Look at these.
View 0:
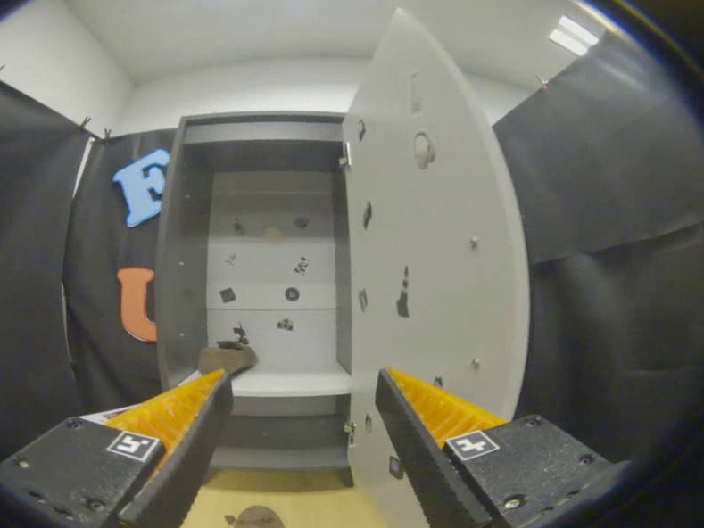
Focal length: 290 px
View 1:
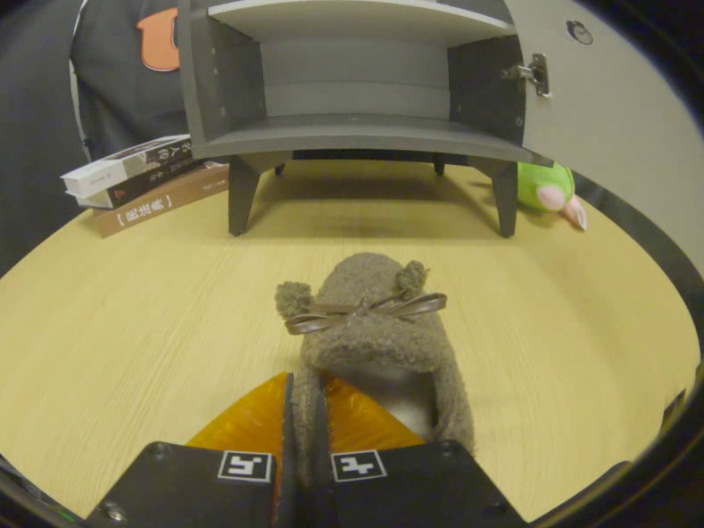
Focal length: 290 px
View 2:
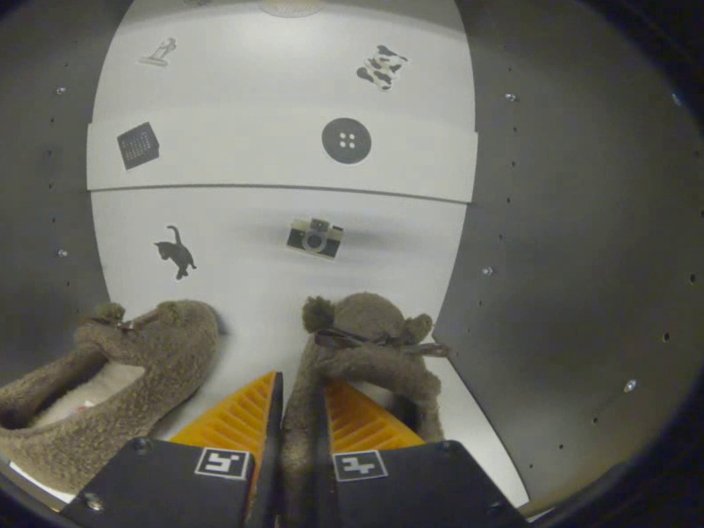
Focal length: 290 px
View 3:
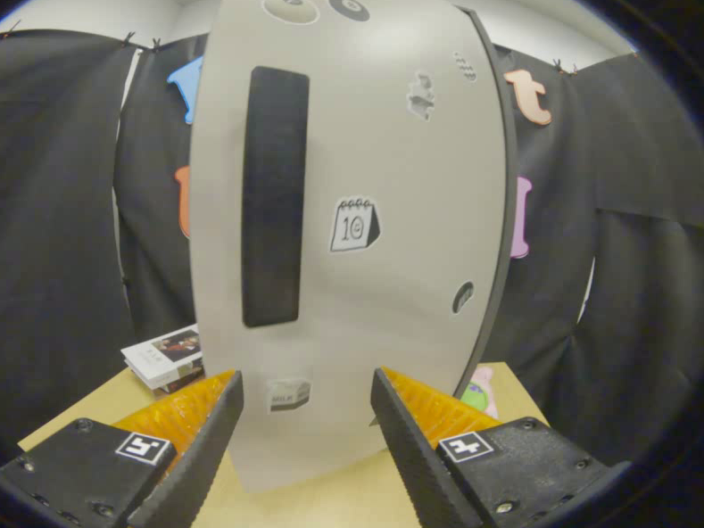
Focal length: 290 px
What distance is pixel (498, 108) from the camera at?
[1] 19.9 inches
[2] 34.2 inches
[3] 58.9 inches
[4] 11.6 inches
[4] 11.6 inches
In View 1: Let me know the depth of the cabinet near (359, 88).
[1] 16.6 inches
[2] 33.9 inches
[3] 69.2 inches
[1] 16.6 inches
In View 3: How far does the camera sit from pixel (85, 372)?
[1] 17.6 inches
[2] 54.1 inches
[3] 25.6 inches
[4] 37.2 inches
[3] 25.6 inches
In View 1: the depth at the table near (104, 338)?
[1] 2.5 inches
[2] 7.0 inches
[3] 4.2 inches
[2] 7.0 inches
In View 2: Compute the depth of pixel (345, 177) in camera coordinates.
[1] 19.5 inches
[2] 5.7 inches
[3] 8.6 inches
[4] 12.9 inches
[3] 8.6 inches
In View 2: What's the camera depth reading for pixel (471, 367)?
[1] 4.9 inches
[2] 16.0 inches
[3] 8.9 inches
[3] 8.9 inches
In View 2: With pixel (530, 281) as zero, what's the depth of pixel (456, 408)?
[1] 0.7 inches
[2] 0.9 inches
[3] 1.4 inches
[3] 1.4 inches
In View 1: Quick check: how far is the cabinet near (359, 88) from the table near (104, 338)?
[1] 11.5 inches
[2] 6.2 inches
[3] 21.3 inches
[3] 21.3 inches
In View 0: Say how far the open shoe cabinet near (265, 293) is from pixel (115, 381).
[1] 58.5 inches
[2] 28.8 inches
[2] 28.8 inches
